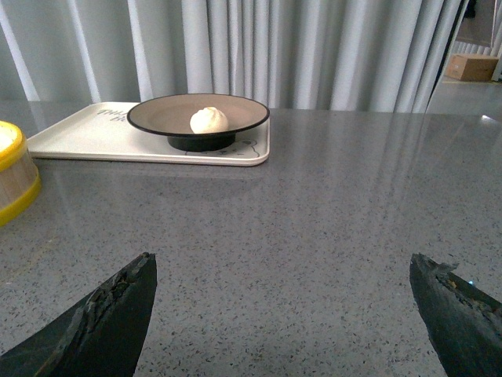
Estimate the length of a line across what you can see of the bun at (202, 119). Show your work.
Actual span: about 5.7 cm
Opposite edges: (189, 121), (227, 118)
Span in the image = sqrt((227 - 189)^2 + (121 - 118)^2) = 38 px
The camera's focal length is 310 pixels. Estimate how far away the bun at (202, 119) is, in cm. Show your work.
Distance from the camera = focal length * actual span / span in the image = 310 * 5.7 / 38 = 46.5 cm
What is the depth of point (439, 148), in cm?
53.2
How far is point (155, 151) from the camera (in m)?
0.481
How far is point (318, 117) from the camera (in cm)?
66.8
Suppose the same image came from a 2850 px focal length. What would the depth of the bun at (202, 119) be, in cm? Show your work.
Distance from the camera = focal length * actual span / span in the image = 2850 * 5.7 / 38 = 427.5 cm
